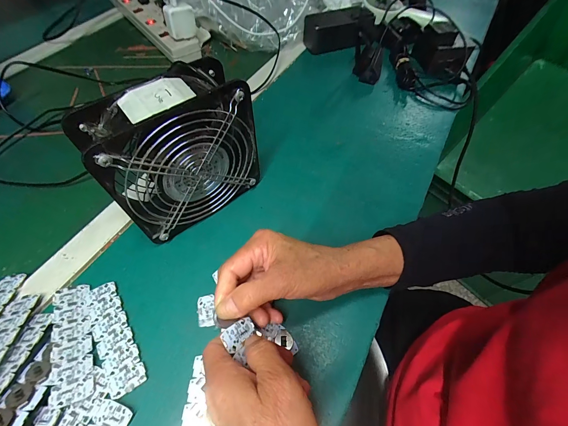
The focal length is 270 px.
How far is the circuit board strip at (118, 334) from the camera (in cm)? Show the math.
Edges: (92, 290), (128, 393)
True size ~ 10.3 cm
Apparent size = sqrt((128 - 92)**2 + (393 - 290)**2) = 109 px
Depth = focal length * true size / apparent size = 270 * 10.3 / 109 = 25.5 cm
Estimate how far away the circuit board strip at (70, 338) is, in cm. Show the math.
Edges: (75, 287), (69, 404)
True size ~ 10.7 cm
Apparent size = sqrt((75 - 69)**2 + (404 - 287)**2) = 117 px
Depth = focal length * true size / apparent size = 270 * 10.7 / 117 = 24.7 cm
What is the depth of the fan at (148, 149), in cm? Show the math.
Edges: (95, 180), (250, 89)
True size ~ 18.5 cm
Apparent size = sqrt((250 - 95)**2 + (180 - 89)**2) = 180 px
Depth = focal length * true size / apparent size = 270 * 18.5 / 180 = 27.8 cm
